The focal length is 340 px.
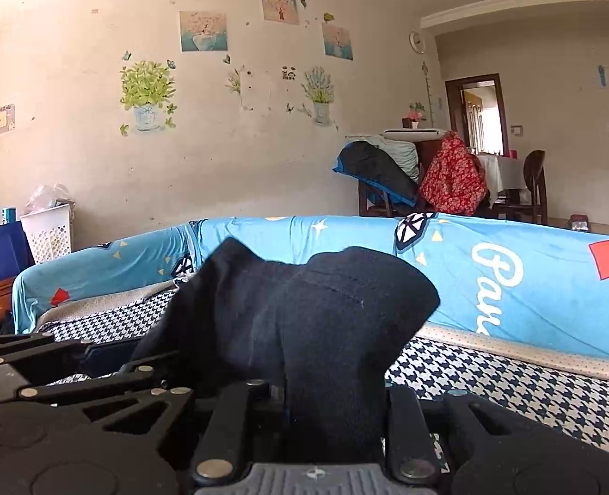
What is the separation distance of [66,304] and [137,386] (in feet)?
2.80

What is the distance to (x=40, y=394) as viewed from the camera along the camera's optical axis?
0.09 metres

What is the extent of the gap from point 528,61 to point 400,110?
7.228 feet

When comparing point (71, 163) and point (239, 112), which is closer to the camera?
point (71, 163)

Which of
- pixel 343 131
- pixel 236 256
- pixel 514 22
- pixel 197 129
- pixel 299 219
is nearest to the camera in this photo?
pixel 236 256

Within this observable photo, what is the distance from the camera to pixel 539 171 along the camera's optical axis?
6.849 feet

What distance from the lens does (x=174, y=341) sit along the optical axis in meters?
0.17

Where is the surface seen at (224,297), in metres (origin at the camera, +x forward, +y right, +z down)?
(0.191, -0.045, 0.028)

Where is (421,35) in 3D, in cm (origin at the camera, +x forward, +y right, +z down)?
(311.5, 124.4, -236.6)

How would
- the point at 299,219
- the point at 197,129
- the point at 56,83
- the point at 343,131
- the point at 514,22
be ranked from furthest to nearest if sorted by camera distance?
the point at 514,22 → the point at 343,131 → the point at 197,129 → the point at 56,83 → the point at 299,219

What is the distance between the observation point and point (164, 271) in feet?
3.21

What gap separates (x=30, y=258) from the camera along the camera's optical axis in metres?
1.07

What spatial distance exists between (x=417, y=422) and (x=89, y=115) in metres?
1.96

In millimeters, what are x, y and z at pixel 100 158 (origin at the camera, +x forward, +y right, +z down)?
(1530, -1055, -490)

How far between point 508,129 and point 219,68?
367.9 centimetres

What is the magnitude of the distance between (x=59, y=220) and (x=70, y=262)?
19.79 inches

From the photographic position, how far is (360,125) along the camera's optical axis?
263.3 centimetres

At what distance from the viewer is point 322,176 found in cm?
243.1

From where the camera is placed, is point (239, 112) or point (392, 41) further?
point (392, 41)

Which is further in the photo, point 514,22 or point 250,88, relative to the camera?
point 514,22

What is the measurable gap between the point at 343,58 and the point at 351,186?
1065 mm

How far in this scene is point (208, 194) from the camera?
1.93 m

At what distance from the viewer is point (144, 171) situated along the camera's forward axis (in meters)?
1.69
